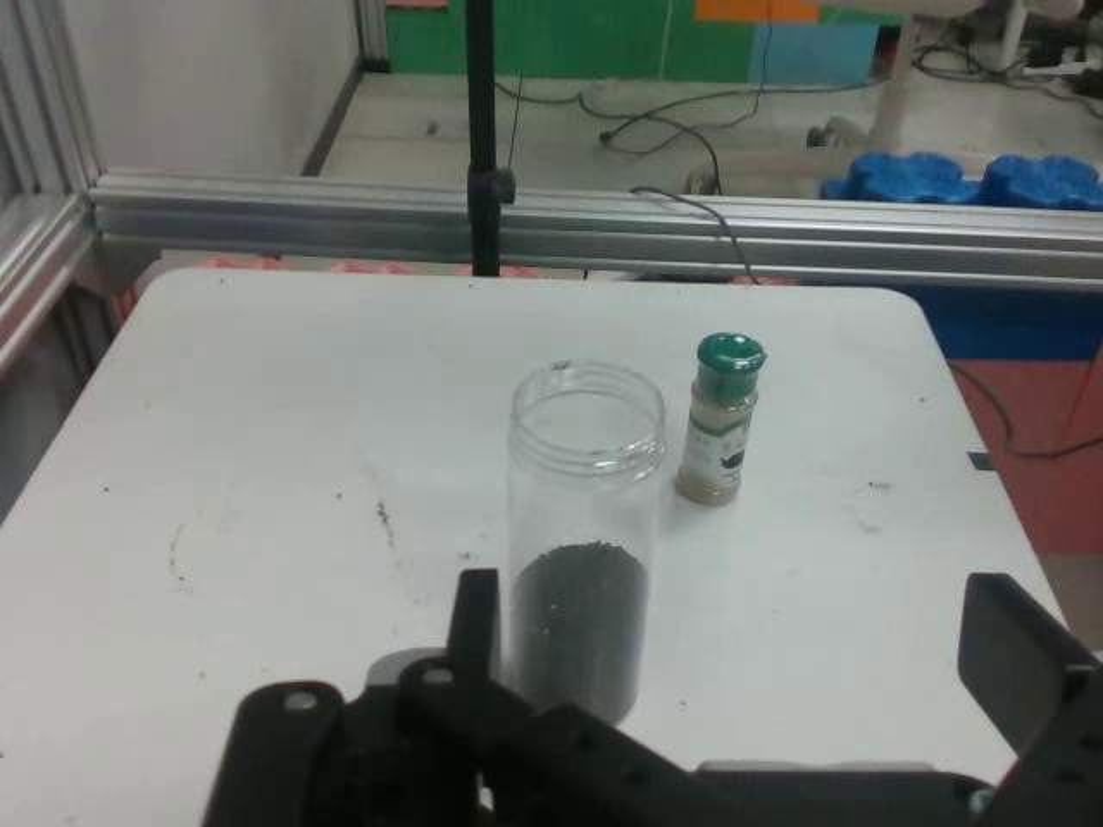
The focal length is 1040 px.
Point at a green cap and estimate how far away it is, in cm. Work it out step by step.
Position in the image: (731, 359)
Edge pixels: (713, 401), (739, 335)
Apparent size = sqrt((739 - 713)^2 + (401 - 335)^2) = 71 px
Actual size ≈ 4.0 cm
Distance = focal length * actual size / apparent size = 1040 * 4.0 / 71 = 58.6 cm
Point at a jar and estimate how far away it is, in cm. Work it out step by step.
Position in the image: (586, 536)
Edge pixels: (506, 536), (653, 545)
Apparent size = sqrt((653 - 506)^2 + (545 - 536)^2) = 147 px
Actual size ≈ 6.3 cm
Distance = focal length * actual size / apparent size = 1040 * 6.3 / 147 = 44.6 cm
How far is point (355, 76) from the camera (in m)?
2.49
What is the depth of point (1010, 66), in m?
2.82
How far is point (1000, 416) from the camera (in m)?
1.24
